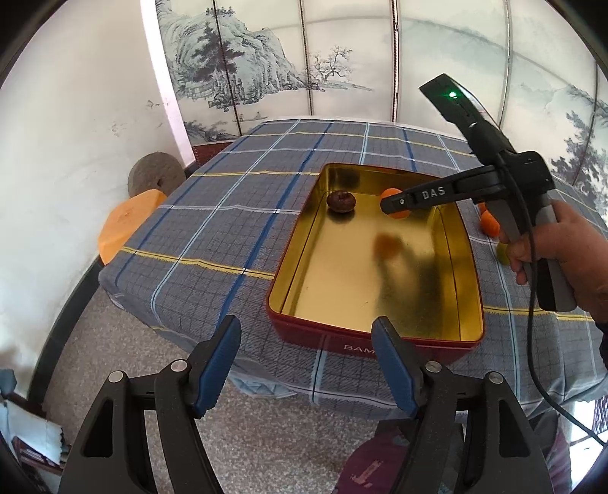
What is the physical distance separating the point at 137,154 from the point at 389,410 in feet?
5.746

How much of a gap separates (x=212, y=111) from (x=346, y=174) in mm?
1419

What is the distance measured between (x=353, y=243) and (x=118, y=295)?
0.361 m

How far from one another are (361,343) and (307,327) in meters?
0.041

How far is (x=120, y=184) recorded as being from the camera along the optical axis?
3.588ft

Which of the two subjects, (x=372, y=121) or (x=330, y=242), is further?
(x=372, y=121)

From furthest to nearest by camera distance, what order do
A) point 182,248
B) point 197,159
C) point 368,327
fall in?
1. point 197,159
2. point 182,248
3. point 368,327

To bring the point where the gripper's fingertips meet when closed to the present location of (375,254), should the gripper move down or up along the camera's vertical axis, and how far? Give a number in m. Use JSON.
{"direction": "up", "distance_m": 0.038}

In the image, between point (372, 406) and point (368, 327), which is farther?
point (368, 327)

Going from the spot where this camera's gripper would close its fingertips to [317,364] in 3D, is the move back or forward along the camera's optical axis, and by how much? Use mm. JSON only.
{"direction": "forward", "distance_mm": 52}

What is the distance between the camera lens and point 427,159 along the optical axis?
408 mm

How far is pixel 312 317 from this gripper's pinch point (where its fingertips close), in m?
0.086

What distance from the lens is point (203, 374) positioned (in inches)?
2.70

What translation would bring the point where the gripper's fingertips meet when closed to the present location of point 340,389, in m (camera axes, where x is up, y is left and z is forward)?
(-0.076, -0.030, 0.041)

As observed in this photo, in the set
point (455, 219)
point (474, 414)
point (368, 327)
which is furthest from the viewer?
point (455, 219)

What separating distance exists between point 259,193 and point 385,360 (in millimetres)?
325

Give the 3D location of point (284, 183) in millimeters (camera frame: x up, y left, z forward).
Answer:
(121, 34, 371)

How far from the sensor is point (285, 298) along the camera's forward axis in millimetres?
223

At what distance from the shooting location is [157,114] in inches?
46.59

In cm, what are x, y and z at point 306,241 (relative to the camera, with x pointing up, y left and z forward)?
(1.8, -0.2, 27.5)

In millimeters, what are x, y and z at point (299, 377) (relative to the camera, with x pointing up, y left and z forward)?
(-102, 5, 180)

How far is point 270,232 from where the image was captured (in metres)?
0.295

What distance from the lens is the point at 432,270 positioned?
23.3cm

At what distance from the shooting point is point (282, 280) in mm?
205

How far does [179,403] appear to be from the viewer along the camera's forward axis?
5.4 centimetres

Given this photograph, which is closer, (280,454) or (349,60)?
(280,454)

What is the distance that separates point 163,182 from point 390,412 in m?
1.703
